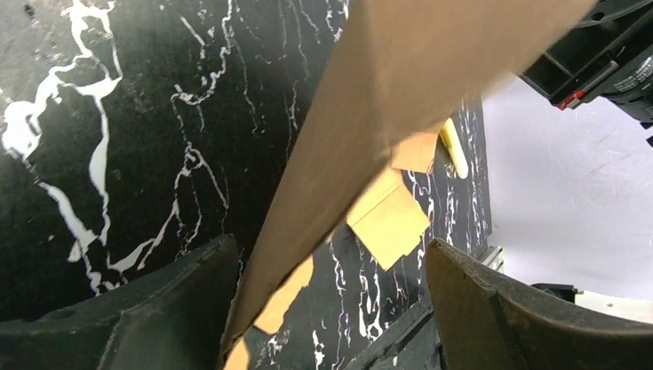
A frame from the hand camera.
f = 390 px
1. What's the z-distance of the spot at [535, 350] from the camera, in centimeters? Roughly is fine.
7 cm
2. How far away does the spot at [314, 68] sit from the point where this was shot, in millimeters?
295 mm
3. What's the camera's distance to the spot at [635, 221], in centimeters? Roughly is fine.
66 cm
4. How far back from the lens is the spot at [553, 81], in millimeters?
314 mm
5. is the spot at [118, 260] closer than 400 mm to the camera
yes
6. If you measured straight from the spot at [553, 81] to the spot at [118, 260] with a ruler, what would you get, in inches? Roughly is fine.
13 in
